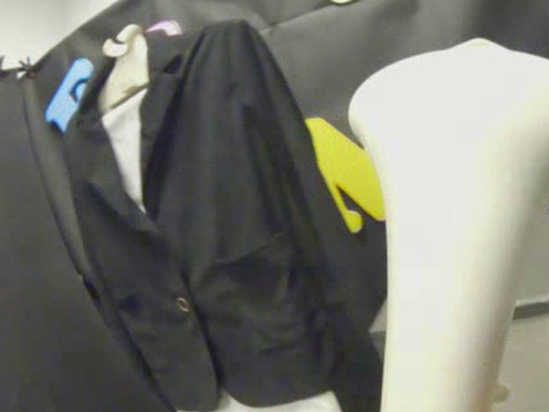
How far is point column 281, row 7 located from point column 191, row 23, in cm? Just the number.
21.1
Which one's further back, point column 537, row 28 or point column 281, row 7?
point column 281, row 7
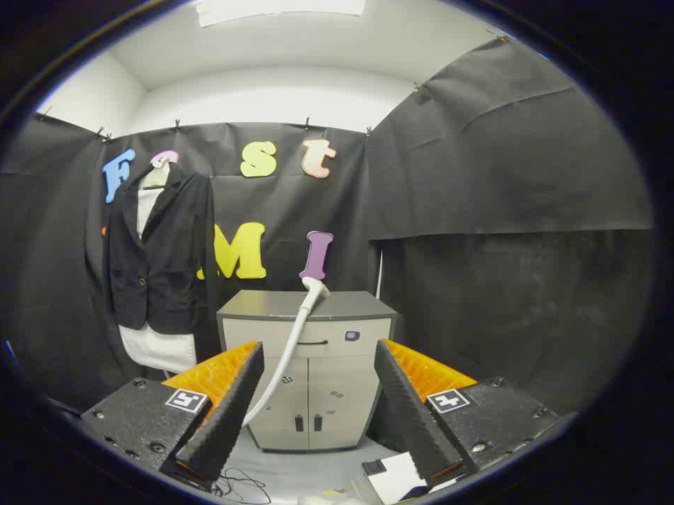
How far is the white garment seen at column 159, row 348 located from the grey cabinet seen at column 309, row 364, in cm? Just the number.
51.8
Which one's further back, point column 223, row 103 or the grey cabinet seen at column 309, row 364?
point column 223, row 103
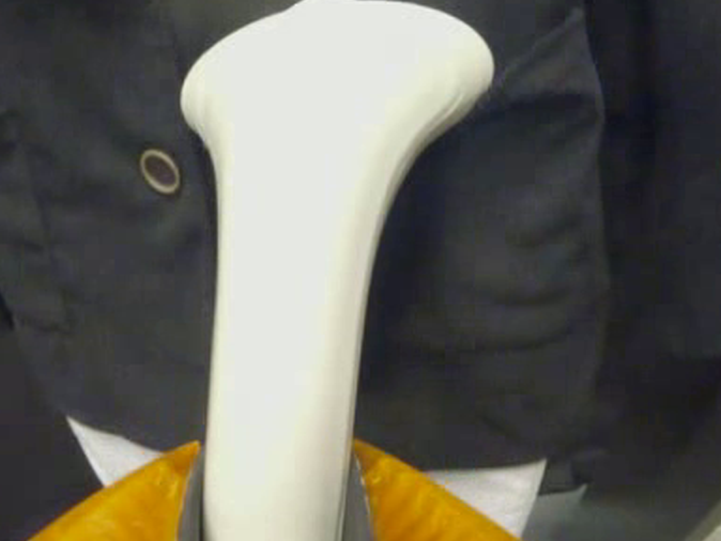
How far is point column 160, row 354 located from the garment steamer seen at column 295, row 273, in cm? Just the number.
20.5
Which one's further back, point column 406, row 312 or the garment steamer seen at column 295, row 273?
point column 406, row 312
